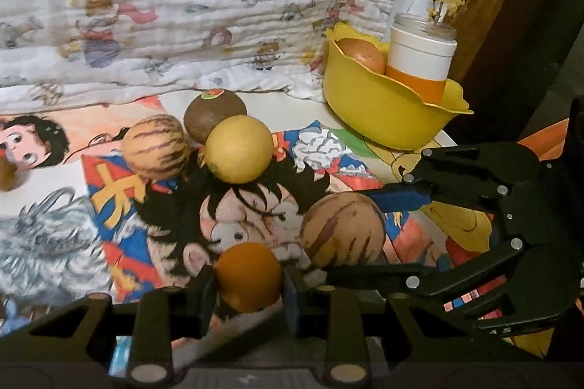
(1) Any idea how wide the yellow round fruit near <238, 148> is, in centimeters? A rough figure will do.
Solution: Looks like 5 centimeters.
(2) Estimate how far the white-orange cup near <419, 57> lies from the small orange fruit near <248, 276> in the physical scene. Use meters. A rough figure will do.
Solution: Estimated: 0.32 meters.
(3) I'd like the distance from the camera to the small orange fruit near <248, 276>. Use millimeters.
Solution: About 155 millimeters from the camera.
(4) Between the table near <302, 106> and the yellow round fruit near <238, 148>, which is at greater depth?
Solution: The table.
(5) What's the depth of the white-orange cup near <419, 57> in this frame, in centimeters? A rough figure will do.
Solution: Roughly 32 centimeters.
